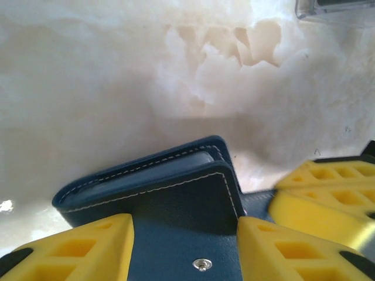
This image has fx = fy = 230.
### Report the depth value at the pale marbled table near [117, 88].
10.4 cm

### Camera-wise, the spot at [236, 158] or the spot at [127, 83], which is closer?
the spot at [127, 83]

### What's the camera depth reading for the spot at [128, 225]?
8.7 cm

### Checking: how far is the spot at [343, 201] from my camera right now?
10.5 cm

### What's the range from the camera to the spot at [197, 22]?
11.5 cm

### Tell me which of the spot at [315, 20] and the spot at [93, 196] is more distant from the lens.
the spot at [315, 20]

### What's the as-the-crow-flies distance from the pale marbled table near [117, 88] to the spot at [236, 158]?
9.2 cm

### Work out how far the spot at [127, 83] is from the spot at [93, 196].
5.2 cm

